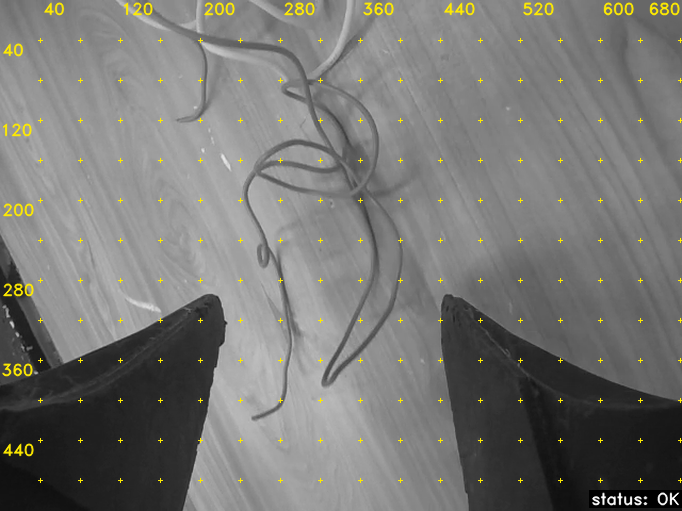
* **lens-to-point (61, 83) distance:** 9.3 in
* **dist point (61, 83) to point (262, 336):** 6.7 in
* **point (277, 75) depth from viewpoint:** 6.8 in
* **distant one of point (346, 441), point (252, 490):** Point (252, 490)
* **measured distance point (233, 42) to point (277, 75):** 0.9 in
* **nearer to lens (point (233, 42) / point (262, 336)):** Point (233, 42)
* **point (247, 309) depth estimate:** 8.4 in
